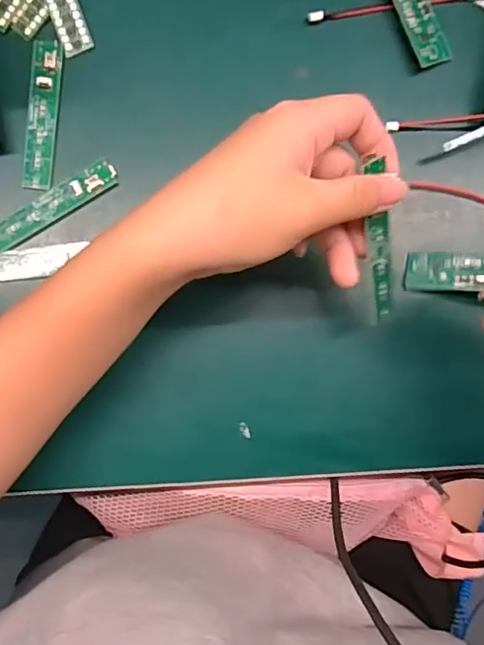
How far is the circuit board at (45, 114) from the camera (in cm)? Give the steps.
Edges: (49, 39), (37, 190)
Actual span ≈ 8.9 cm
Apparent span = √((49 − 37)² + (190 − 39)²) = 151 px
Focal length ≈ 550 px
Depth = focal length × actual span / apparent span = 550 × 8.9 / 151 = 32.4 cm
